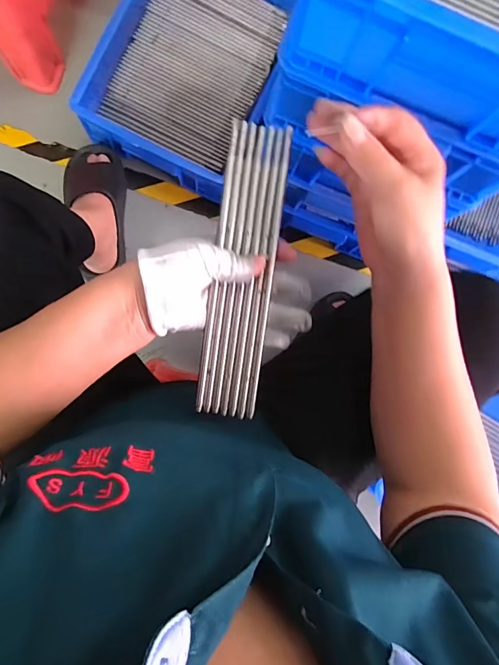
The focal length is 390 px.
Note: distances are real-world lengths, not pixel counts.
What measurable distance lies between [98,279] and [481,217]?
811 millimetres

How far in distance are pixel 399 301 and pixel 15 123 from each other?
2.746ft

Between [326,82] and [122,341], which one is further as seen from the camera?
[326,82]

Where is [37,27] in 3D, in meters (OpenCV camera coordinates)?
(-0.363, -0.521, 0.675)

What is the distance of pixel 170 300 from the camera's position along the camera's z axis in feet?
1.048

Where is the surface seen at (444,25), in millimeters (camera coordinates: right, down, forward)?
(152, -239, 315)

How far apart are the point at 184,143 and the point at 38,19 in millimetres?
301

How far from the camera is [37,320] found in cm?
30.4

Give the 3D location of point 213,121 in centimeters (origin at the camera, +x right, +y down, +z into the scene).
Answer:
(-7.1, -40.6, 76.4)

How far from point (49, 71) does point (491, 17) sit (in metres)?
0.720

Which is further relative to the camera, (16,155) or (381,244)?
(16,155)

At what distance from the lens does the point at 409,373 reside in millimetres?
324

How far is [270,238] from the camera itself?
1.130 feet

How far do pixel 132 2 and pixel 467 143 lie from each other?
2.148 feet

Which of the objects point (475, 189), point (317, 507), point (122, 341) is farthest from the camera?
point (475, 189)

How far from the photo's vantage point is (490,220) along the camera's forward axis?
834mm

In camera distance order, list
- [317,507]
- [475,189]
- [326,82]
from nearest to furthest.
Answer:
[317,507] < [326,82] < [475,189]

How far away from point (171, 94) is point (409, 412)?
0.729m

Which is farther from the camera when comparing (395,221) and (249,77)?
(249,77)

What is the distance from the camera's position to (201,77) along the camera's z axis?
755 millimetres

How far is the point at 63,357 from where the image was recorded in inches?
11.67

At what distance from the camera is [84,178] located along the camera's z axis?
704mm

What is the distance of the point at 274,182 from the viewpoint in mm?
338
